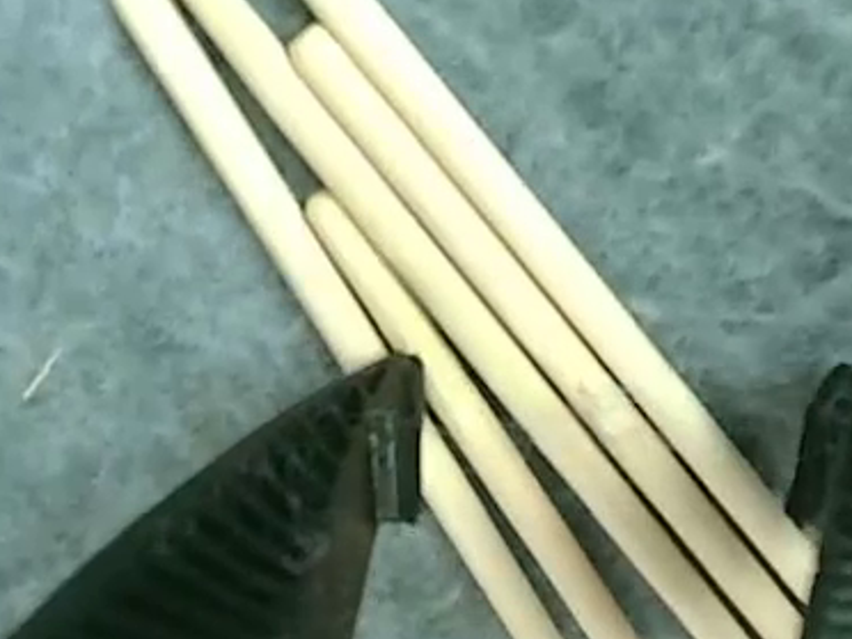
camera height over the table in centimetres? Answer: approx. 10.7 cm
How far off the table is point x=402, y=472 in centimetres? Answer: approx. 1.6 cm
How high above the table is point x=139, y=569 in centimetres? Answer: approx. 3.8 cm
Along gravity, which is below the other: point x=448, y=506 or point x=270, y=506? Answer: point x=448, y=506
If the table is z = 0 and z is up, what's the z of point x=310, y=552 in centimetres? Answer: approx. 3.4 cm
